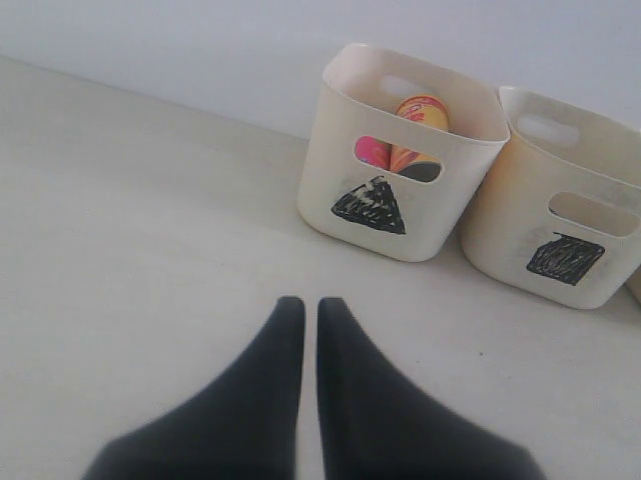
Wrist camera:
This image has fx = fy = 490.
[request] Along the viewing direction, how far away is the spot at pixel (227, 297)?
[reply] 37.6 cm
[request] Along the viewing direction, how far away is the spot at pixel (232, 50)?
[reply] 61.0 cm
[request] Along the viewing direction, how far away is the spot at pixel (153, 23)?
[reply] 59.9 cm
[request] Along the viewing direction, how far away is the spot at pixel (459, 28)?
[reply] 57.9 cm
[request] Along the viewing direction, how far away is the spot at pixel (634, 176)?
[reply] 54.3 cm
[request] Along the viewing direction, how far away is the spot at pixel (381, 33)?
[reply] 58.8 cm
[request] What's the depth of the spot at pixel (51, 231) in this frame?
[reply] 38.6 cm
